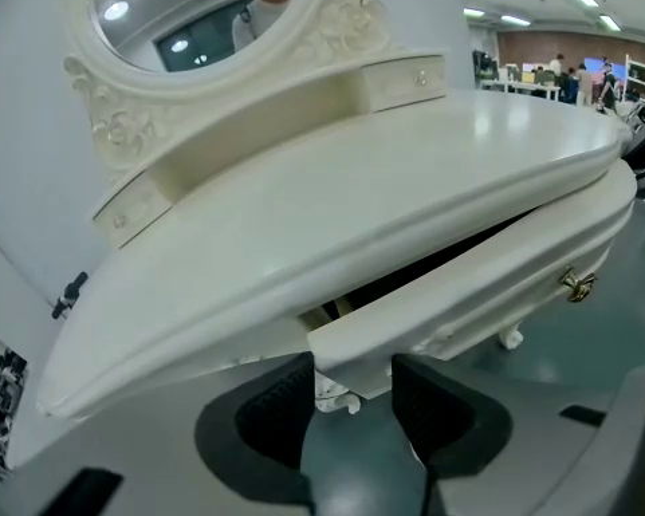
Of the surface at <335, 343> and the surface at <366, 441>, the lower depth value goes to the surface at <335, 343>.
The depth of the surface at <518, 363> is 40.7 cm.
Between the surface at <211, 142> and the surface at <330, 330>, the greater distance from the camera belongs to the surface at <211, 142>.
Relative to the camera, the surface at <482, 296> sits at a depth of 8.6 cm.
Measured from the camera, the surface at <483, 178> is 7.8 cm away.
